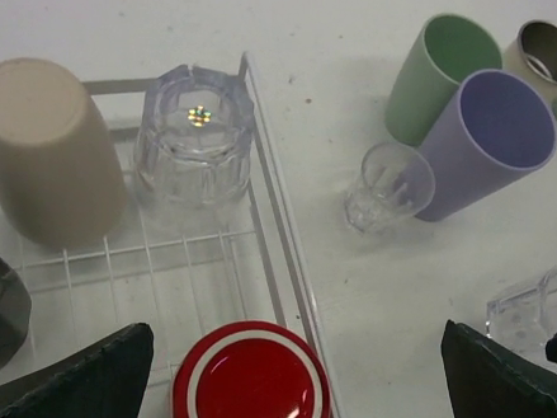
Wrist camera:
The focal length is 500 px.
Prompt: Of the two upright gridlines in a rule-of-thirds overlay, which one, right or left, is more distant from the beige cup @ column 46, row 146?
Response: right

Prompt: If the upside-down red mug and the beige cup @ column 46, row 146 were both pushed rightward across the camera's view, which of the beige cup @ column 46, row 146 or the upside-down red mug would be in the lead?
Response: the upside-down red mug

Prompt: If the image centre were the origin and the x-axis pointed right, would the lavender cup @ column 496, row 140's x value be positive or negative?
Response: positive

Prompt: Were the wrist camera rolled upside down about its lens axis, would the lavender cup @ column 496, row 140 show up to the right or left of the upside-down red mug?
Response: left

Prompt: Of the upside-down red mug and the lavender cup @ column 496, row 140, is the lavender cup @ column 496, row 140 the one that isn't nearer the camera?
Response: yes

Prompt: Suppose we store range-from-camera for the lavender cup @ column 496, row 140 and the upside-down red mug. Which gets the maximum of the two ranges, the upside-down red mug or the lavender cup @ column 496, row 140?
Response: the lavender cup

